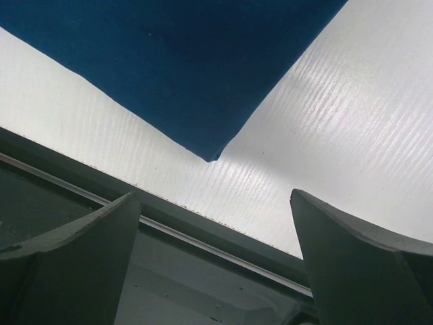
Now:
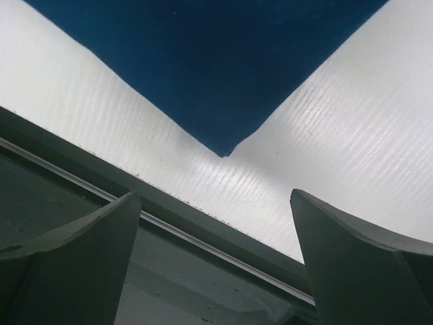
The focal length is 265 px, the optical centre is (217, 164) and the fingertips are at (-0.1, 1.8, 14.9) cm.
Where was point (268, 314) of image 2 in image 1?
[275, 311]
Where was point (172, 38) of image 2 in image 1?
[150, 57]
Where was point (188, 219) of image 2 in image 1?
[187, 221]
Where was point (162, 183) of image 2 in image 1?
[159, 190]
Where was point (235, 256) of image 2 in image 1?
[238, 256]
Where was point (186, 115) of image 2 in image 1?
[172, 124]
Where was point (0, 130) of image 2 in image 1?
[12, 152]
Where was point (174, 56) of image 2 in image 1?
[153, 73]
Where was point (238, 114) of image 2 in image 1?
[220, 119]
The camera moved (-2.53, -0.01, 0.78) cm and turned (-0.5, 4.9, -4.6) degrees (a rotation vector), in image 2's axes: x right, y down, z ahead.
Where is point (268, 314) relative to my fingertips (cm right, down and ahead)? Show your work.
In image 1: (275, 311)
Lens distortion: small
Corrected for the turn = (275, 311) rotated by (0.5, -4.9, 4.6) degrees = (240, 309)
Shift in x = 240 − 268 = -28 px
Pixels from centre = 240 − 217 = 23 px
Depth = (focal length × move right − pixels from centre × move ahead) / shift = (265 × (-2.53) − 23 × 0.78) / (-28) = (-670.45 − 17.94) / (-28) = -688.39 / (-28) = 24.6 cm
Right of the camera ≈ 4.8 cm
Down from the camera ≈ 14.1 cm
From the fingertips = (right, down, depth) − fingertips = (4.8, 14.1, 24.6) − (-0.1, 1.8, 14.9) = (4.9, 12.3, 9.7) cm
Between the fingers? no
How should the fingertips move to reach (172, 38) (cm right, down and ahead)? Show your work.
In image 1: (150, 57)
Lens distortion: small
Corrected for the turn = (150, 57) rotated by (0.5, -4.9, 4.6) degrees = (134, 46)
Shift in x = 134 − 172 = -38 px
Pixels from centre = 134 − 217 = -83 px
Depth = (focal length × move right − pixels from centre × move ahead) / shift = (265 × (-2.53) − (-83) × 0.78) / (-38) = (-670.45 − (-64.74)) / (-38) = -605.71 / (-38) = 15.9 cm
Right of the camera = (x − centre x) × depth / focal length = (172 − 217) × 15.9 / 265 = -2.7 cm
Down from the camera = (y − centre y) × depth / focal length = (38 − 164) × 15.9 / 265 = -7.6 cm
From the fingertips = (right, down, depth) − fingertips = (-2.7, -7.6, 15.9) − (-0.1, 1.8, 14.9) = (-2.6, -9.4, 1.0) cm
Between the fingers? no
